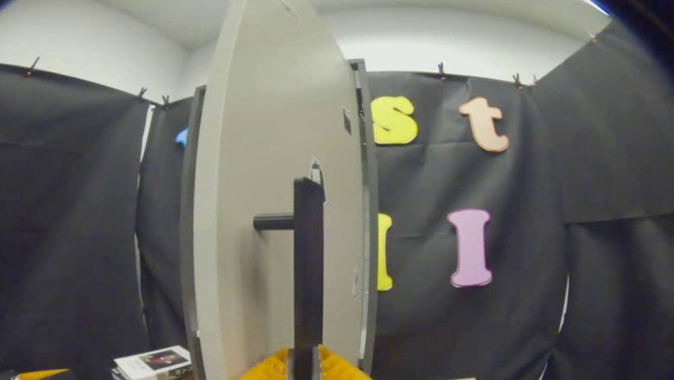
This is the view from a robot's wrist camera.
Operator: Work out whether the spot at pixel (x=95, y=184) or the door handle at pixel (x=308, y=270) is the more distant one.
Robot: The spot at pixel (x=95, y=184)
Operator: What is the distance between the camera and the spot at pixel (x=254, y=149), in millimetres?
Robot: 168 millimetres
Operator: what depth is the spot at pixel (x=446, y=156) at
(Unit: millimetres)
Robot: 979 millimetres
